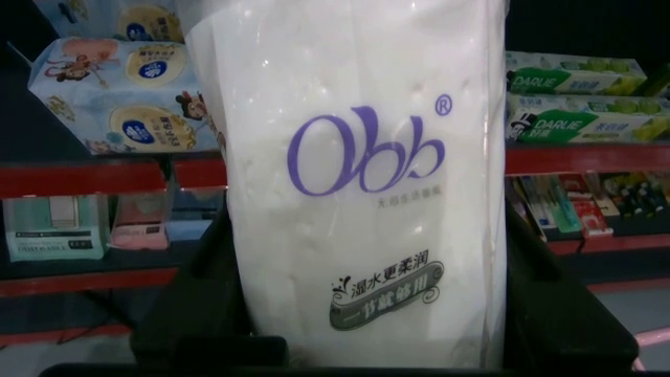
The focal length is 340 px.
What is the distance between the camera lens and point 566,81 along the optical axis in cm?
47.3

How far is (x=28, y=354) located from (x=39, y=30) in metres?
1.08

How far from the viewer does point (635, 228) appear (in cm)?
90.7

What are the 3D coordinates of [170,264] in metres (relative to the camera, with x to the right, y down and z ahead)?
(-0.347, 0.157, 0.763)

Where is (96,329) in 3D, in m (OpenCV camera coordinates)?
(-0.708, 0.418, 1.068)

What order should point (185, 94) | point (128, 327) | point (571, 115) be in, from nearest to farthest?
1. point (185, 94)
2. point (571, 115)
3. point (128, 327)

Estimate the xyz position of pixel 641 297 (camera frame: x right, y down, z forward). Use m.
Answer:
(1.094, 0.363, 1.193)

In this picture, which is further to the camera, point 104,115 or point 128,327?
point 128,327

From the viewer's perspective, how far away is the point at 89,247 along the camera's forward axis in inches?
28.98

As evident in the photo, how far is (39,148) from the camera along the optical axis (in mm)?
392

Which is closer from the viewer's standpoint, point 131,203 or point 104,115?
point 104,115

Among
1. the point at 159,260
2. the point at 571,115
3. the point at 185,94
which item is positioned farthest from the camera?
the point at 159,260

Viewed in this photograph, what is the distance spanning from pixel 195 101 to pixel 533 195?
3.020ft

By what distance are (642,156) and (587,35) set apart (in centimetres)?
19.4

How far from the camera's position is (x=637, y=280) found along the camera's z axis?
45.22 inches

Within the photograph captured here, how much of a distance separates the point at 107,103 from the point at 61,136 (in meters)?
0.13

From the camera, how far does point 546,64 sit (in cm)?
47.0

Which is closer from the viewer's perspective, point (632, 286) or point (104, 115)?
point (104, 115)

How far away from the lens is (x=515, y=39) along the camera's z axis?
49.2cm

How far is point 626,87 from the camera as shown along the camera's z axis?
483mm

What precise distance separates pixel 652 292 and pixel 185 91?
161.9cm

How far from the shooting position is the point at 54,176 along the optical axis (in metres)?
0.39

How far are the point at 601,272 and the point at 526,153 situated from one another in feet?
3.25
